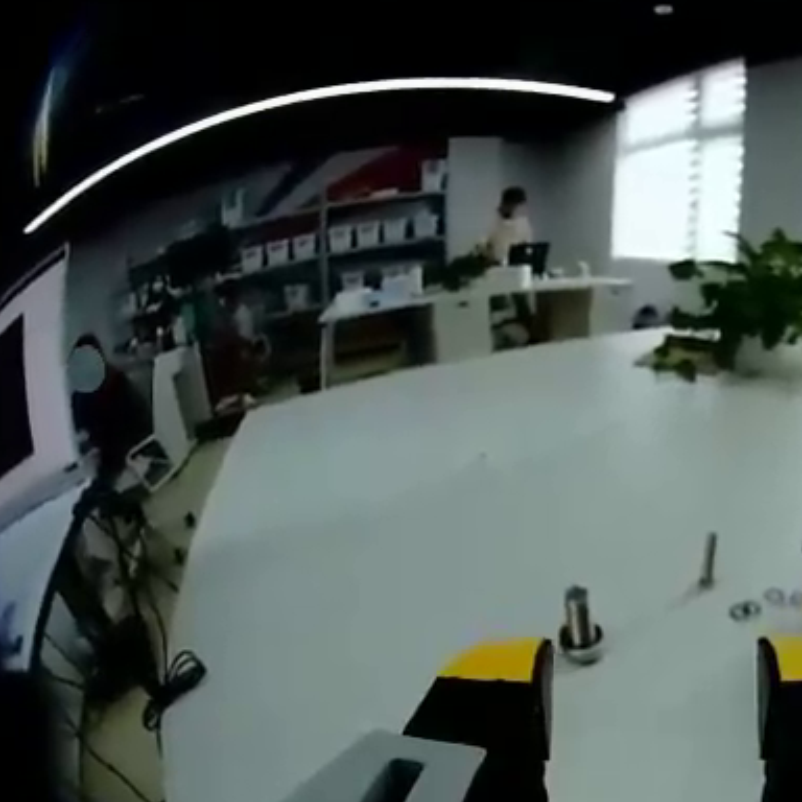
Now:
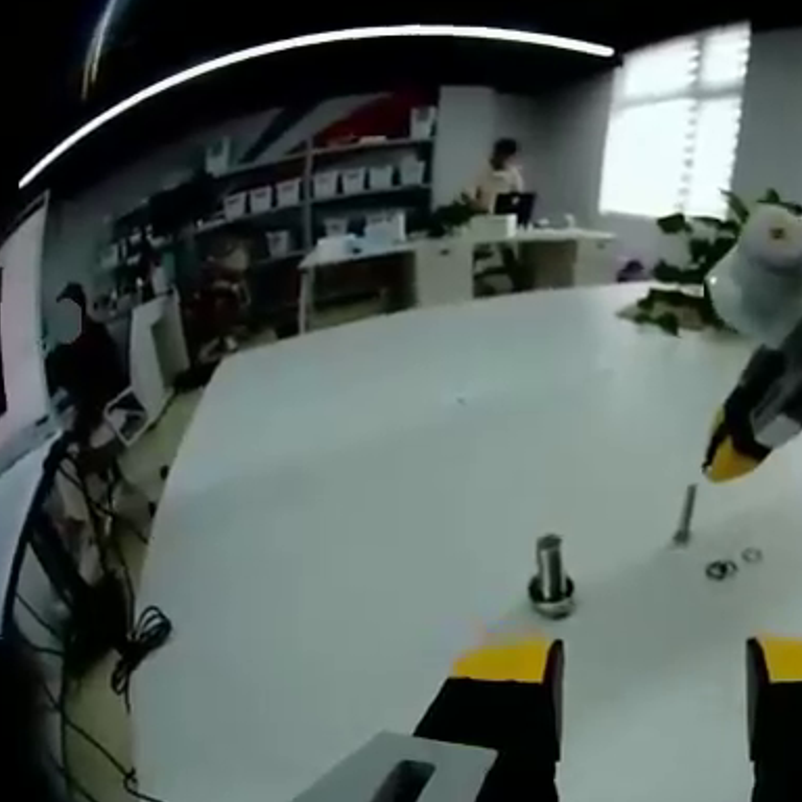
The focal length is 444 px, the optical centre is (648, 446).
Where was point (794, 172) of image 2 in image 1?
[799, 208]
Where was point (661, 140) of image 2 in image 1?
[666, 183]
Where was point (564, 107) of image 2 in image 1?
[571, 155]
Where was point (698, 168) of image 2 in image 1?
[704, 209]
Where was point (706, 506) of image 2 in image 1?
[727, 551]
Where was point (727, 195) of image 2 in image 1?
[735, 237]
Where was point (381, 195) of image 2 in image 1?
[396, 248]
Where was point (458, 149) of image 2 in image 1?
[469, 200]
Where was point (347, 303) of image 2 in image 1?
[368, 355]
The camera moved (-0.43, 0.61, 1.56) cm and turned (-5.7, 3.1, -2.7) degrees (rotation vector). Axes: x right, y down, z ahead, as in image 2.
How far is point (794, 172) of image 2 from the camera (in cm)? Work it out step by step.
In image 1: (799, 208)
Lens distortion: too large to triangulate
Estimated depth ≈ 228.9 cm
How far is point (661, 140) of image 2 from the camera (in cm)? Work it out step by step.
In image 1: (666, 183)
Lens distortion: too large to triangulate
Estimated depth ≈ 324.0 cm
